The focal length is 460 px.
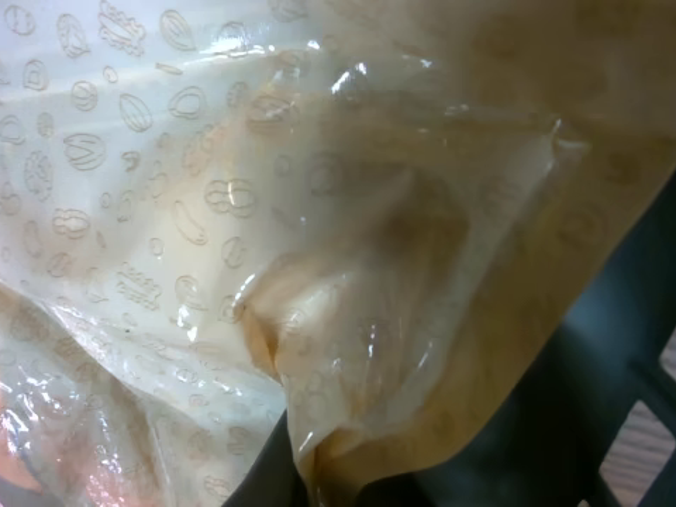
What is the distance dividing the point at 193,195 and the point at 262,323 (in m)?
0.04

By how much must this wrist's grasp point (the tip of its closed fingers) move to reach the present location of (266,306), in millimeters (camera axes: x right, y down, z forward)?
(-18, -19, 32)

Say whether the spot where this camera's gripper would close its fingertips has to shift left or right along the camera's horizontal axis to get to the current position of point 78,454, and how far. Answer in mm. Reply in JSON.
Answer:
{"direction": "left", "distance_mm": 86}

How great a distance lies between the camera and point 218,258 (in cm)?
12.8

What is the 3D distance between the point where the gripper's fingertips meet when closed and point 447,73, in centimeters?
8.7

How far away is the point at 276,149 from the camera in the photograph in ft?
0.40

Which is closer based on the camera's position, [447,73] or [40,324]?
[447,73]

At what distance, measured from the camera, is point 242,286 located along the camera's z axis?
0.422 feet

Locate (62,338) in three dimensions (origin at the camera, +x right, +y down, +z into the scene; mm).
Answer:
(-91, 28, 149)

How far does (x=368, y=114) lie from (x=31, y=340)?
0.424 ft

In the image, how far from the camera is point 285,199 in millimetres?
123

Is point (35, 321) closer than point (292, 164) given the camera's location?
No

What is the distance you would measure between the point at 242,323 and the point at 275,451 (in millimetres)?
64

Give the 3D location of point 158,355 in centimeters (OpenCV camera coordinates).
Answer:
(-5.4, 3.1, 13.7)

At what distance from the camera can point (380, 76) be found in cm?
11.7

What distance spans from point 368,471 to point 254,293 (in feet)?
0.24

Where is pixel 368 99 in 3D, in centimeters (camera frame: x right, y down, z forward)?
(0.8, -4.0, 11.9)

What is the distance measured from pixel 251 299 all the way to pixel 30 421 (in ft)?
0.30

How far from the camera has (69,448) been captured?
0.15 m

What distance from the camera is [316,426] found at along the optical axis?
0.254 ft

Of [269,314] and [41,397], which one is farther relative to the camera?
[41,397]

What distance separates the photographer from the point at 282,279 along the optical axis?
12.6 centimetres

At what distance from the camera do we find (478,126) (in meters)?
0.12
